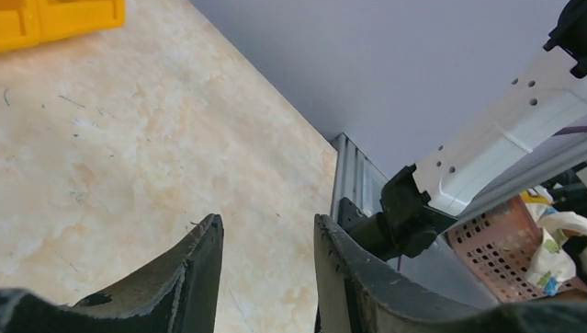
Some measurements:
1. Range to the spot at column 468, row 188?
44.7 cm
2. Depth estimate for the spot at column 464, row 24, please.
68.5 cm
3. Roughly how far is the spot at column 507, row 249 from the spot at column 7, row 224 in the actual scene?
90.3 cm
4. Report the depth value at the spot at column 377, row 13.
69.7 cm
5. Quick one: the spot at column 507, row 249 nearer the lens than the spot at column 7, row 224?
no
